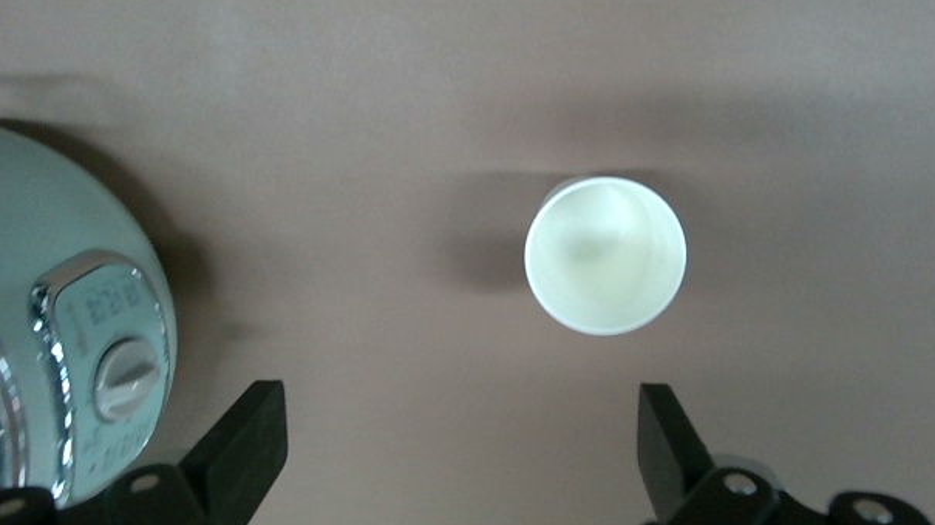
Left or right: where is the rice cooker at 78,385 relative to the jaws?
left
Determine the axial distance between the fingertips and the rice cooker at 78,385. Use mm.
104
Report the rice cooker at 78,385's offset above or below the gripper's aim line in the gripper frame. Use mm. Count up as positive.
-37
